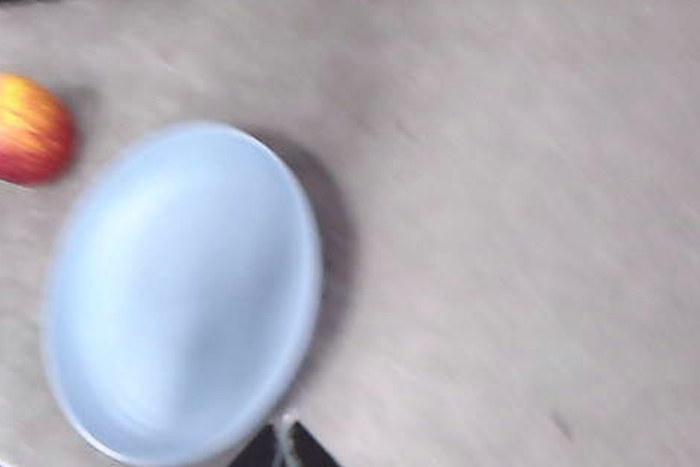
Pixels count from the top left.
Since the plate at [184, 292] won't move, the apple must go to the right in the image to meet it.
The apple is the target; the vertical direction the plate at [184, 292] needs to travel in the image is up.
